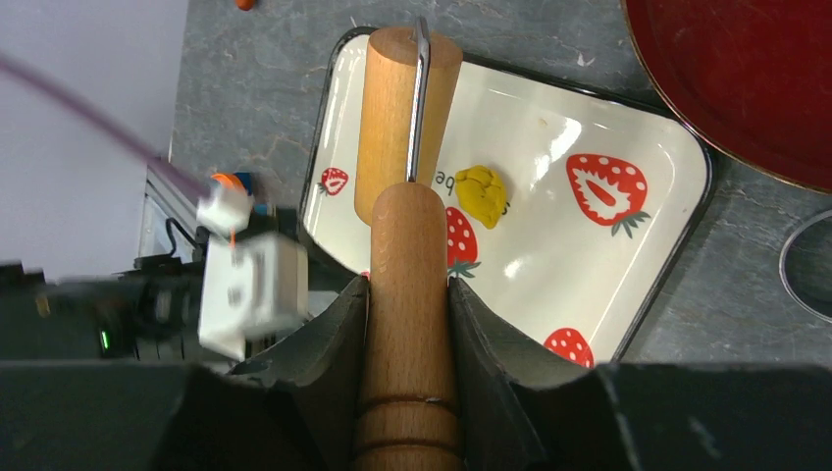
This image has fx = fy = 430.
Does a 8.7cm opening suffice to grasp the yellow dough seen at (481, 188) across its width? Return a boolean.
true
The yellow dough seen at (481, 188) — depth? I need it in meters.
Its depth is about 0.327m.
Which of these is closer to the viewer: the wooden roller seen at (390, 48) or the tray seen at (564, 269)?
It looks like the wooden roller is nearer.
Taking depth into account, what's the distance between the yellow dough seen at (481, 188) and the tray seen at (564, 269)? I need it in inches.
3.5in
